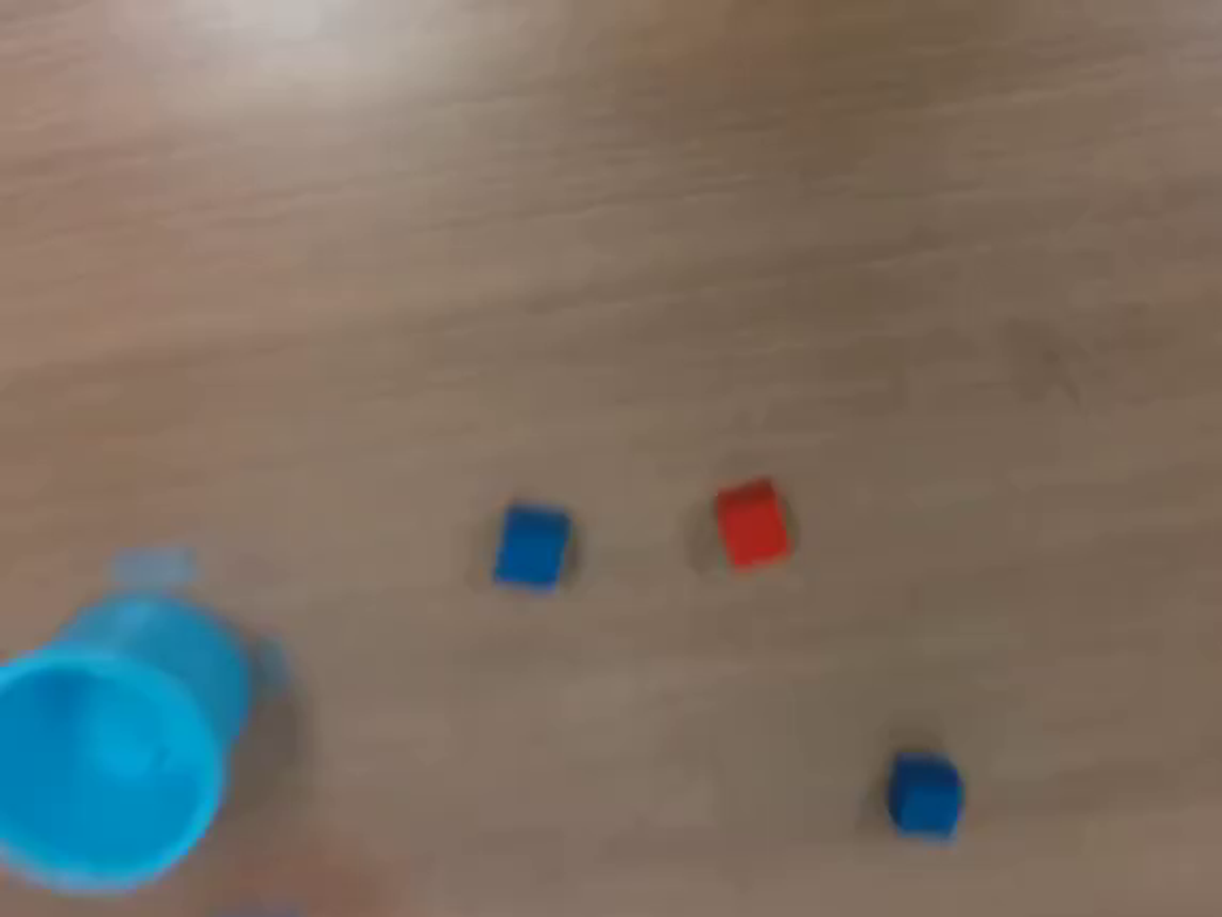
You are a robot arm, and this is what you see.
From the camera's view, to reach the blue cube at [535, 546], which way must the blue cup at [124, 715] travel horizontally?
right
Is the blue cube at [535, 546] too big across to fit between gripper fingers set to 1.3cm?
yes
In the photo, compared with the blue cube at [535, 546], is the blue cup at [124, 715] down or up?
down
